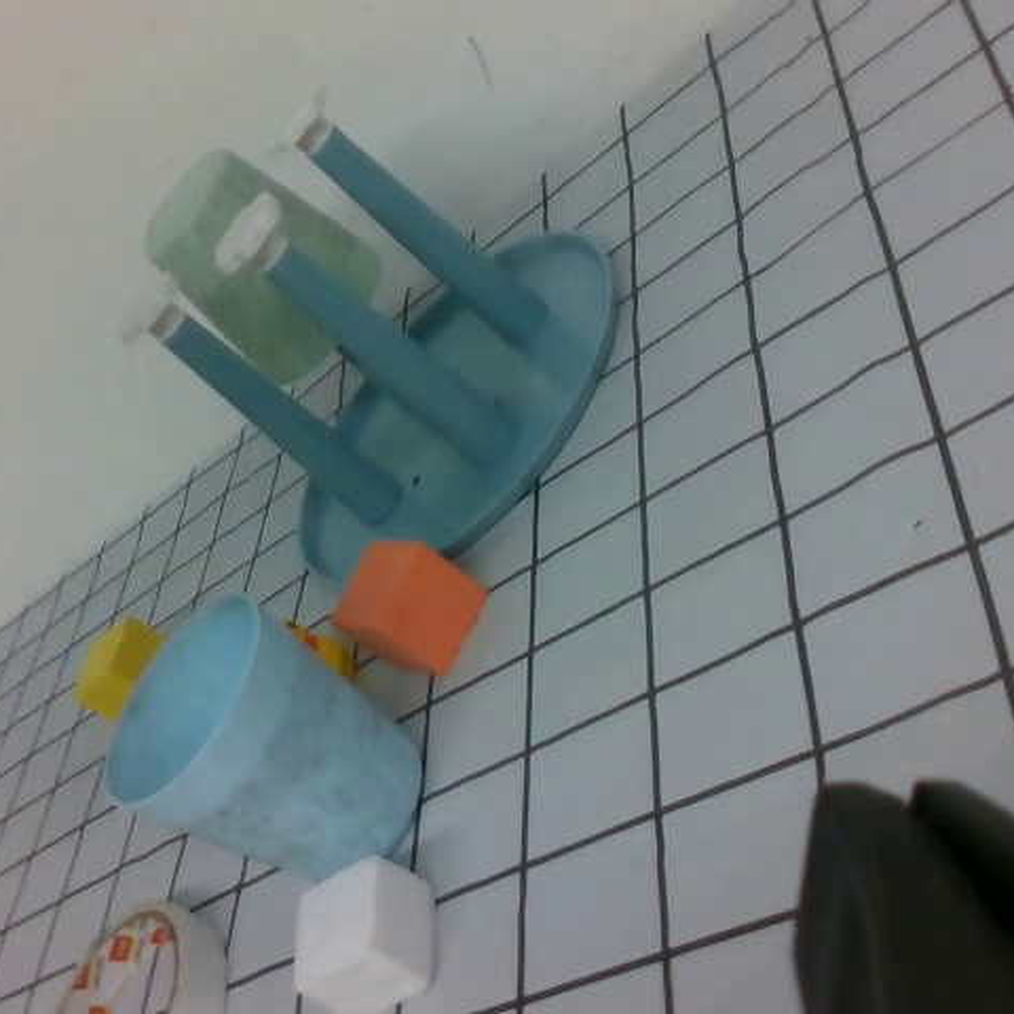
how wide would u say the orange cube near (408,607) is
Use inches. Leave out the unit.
1.7

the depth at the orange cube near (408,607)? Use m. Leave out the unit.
0.416

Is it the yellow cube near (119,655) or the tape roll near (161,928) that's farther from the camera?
yellow cube

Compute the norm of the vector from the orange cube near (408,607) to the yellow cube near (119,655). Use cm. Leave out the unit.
19.4

